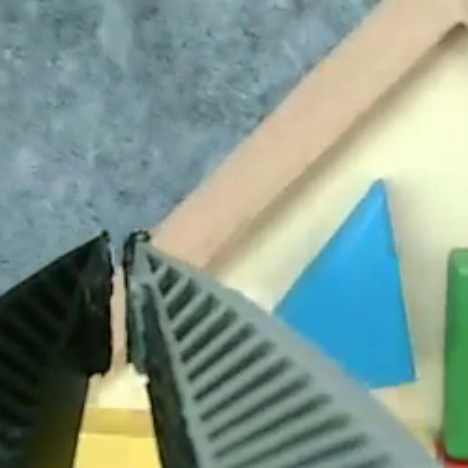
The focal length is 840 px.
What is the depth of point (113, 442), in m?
0.154
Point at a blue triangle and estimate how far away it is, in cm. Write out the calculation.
Position in the image: (356, 287)
Edges: (281, 298), (400, 280)
Apparent size = √((400 − 281)² + (298 − 280)²) = 120 px
Physical size ≈ 2.0 cm
Distance from the camera = focal length × physical size / apparent size = 840 × 2.0 / 120 = 14.0 cm
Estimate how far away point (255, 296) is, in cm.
15.0
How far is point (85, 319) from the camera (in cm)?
11.7
